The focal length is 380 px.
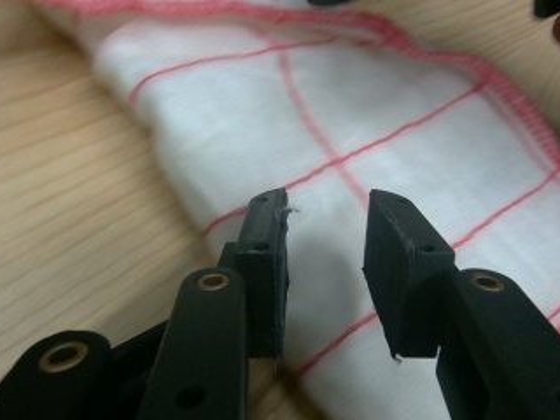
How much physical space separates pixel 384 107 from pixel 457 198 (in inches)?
1.96

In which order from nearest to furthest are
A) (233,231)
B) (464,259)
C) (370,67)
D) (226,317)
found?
(226,317) < (233,231) < (464,259) < (370,67)

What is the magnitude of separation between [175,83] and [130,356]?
8.3 centimetres

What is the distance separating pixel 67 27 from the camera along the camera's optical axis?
0.452 ft

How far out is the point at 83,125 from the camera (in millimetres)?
125

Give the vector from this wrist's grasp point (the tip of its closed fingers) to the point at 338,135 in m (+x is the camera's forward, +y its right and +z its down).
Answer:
(0.028, 0.009, -0.035)

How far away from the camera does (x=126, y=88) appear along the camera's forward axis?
0.112 metres

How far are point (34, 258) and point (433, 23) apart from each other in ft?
0.721

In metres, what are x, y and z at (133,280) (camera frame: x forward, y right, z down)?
(0.106, -0.040, 0.020)

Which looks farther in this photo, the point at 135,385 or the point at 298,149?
the point at 298,149

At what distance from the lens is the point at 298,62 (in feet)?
0.526

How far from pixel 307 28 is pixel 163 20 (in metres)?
0.069

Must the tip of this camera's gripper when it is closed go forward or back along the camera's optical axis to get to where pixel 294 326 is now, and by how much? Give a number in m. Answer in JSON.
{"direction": "back", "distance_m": 0.019}

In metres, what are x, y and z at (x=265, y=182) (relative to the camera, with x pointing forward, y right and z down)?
(0.110, -0.004, -0.008)

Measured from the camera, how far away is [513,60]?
0.696 feet

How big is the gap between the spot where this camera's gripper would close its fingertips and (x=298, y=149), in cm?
3.1

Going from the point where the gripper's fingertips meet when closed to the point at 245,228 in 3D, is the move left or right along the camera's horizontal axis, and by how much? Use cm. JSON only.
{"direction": "left", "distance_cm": 2.1}

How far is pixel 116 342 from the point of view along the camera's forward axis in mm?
98

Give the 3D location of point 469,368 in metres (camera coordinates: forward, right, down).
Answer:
(0.063, 0.032, 0.027)

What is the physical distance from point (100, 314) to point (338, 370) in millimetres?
63

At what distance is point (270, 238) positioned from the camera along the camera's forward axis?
77mm

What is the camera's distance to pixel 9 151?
0.379ft

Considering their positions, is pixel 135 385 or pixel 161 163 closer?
pixel 135 385

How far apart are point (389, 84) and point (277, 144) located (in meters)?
0.078

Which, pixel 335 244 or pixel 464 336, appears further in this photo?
pixel 335 244

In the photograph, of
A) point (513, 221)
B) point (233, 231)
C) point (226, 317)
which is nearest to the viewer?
point (226, 317)

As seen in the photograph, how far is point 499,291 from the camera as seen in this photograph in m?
0.067
